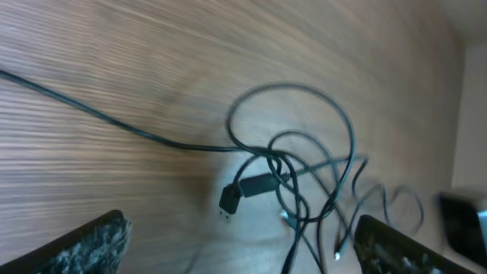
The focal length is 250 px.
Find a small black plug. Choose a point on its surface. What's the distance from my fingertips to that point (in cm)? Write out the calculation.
Where the fingertips would meet: at (241, 225), depth ≈ 9.5 cm
Small black plug: at (230, 194), depth ≈ 21.6 cm
Ahead = object depth - fingertip depth = 21.6 - 9.5 = 12.1 cm
Right of the fingertips ≈ -1.1 cm
Down from the fingertips ≈ 1.6 cm
Straight-line distance = sqrt(ahead^2 + right^2 + down^2) = sqrt(12.1^2 + (-1.1)^2 + 1.6^2) = 12.3 cm
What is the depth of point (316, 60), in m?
0.28
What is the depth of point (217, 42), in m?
0.20
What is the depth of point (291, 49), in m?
0.25
